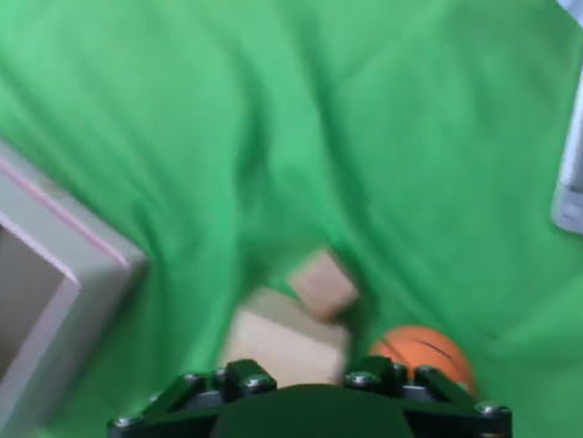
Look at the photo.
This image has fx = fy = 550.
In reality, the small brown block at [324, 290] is 3 cm wide.
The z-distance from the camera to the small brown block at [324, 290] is 33 cm.
